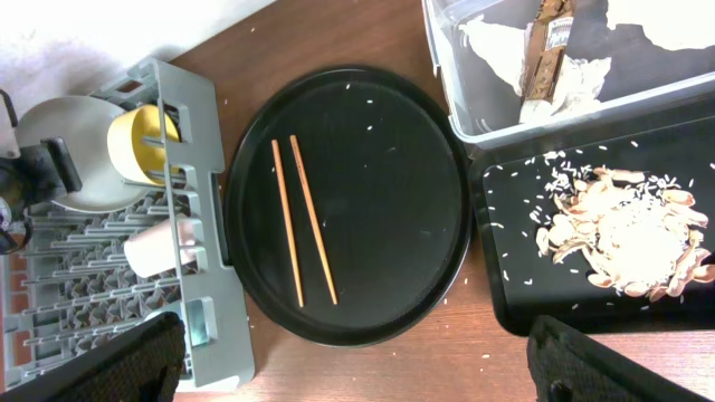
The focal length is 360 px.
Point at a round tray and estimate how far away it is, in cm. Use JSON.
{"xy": [381, 150], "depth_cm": 46.1}
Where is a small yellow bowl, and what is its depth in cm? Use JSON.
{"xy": [137, 158], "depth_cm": 49.8}
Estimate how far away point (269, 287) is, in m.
0.53
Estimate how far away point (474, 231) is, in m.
0.41
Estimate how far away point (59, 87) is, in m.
0.68
